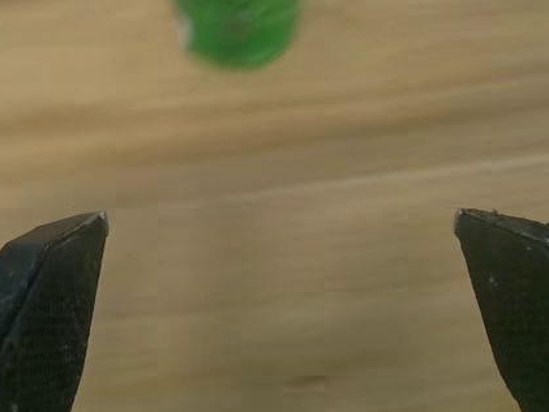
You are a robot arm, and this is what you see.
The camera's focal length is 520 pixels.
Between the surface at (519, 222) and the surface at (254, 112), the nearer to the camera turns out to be the surface at (519, 222).
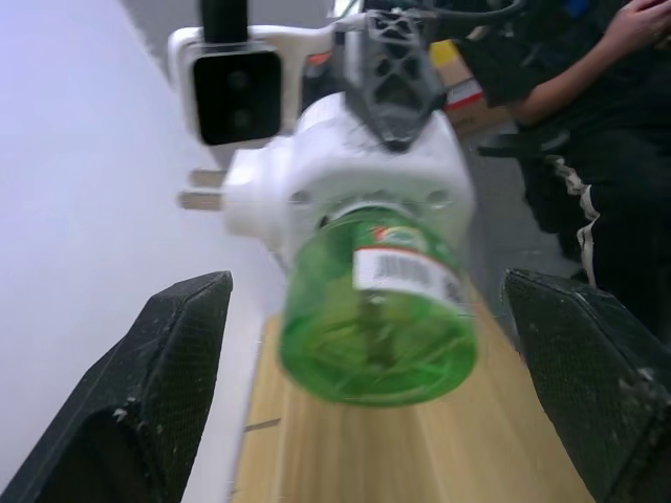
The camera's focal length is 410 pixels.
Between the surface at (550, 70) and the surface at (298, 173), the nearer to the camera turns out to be the surface at (298, 173).
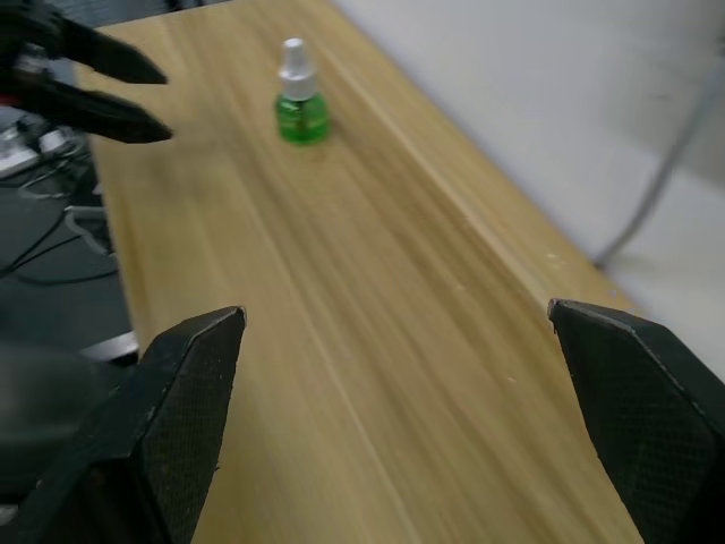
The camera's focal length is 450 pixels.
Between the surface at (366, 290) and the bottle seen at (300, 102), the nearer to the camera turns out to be the surface at (366, 290).
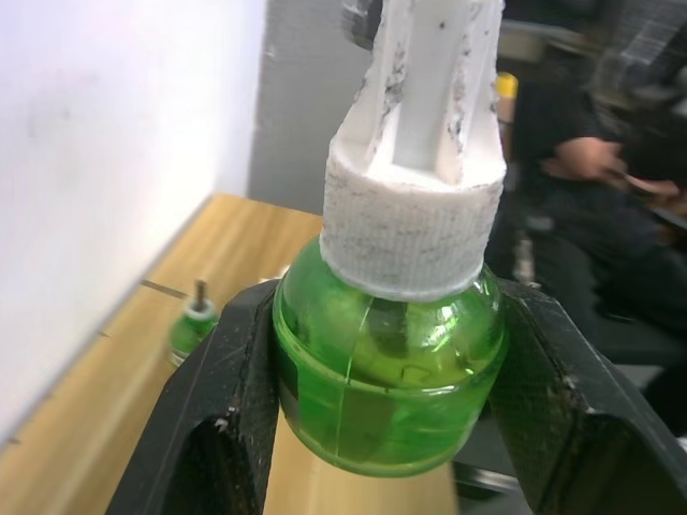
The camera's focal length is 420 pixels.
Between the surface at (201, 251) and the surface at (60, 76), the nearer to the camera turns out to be the surface at (60, 76).
